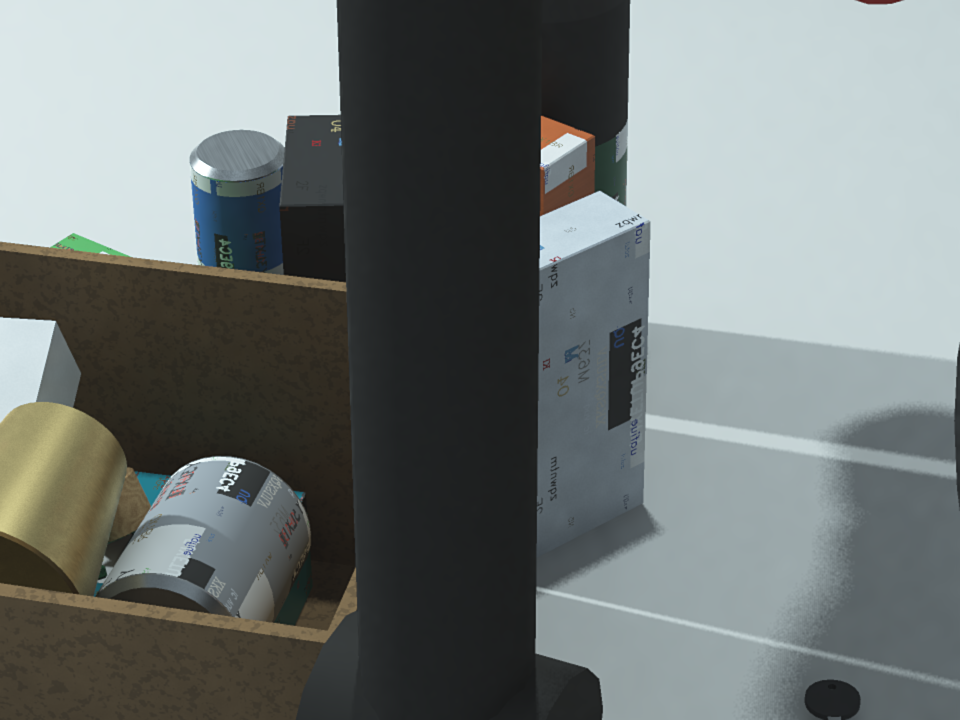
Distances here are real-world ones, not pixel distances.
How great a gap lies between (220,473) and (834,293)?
19.85 inches

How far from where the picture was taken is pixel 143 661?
112.8 cm

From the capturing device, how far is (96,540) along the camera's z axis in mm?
1168

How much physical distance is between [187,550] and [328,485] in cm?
19.9

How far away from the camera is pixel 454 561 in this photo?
950 mm

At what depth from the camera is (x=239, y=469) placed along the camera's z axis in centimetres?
125.2

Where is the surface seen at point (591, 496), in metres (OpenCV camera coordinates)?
(0.058, 0.070, 1.422)

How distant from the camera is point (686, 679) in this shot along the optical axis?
133.7 cm

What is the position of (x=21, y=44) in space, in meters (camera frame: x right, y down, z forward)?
(-0.315, -0.217, 1.896)

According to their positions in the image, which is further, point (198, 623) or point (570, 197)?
point (570, 197)

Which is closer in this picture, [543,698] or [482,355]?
[482,355]

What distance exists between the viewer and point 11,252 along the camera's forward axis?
134.8cm

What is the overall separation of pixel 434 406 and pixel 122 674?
28.0cm

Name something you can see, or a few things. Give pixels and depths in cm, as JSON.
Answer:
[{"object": "cup", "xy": [56, 497], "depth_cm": 115.6}]

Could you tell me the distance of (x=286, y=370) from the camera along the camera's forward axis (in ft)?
4.425

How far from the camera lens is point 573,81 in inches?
56.24

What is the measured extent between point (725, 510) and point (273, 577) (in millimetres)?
318

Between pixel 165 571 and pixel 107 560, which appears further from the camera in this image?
pixel 107 560
